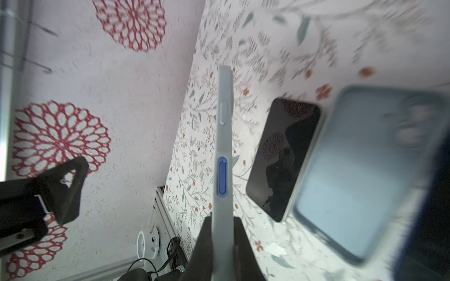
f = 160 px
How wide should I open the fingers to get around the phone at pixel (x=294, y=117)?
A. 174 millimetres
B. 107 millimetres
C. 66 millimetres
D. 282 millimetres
C
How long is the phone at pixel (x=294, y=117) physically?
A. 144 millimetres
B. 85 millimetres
A
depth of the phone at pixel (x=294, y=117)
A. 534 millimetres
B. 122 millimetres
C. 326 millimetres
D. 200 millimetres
D
